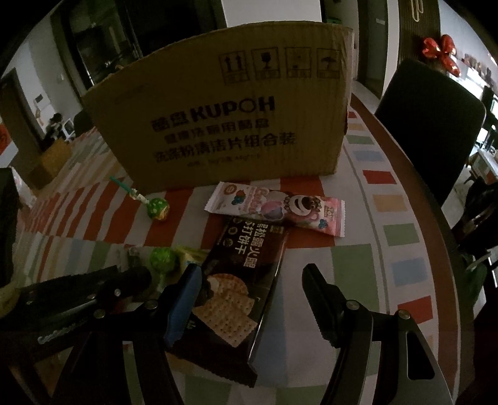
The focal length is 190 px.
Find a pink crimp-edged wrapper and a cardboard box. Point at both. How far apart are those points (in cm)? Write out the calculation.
Pink crimp-edged wrapper: at (322, 214), depth ≈ 15.8 cm
Cardboard box: at (251, 102), depth ≈ 12.3 cm
Difference in the image plane ≈ 10.2 cm
Depth difference = 15.8 - 12.3 = 3.5 cm
Distance = √(difference in the image plane² + depth difference²) = √(10.2² + 3.5²) = 10.8 cm
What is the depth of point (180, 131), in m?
0.144
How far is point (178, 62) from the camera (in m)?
0.092
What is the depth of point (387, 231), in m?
0.145
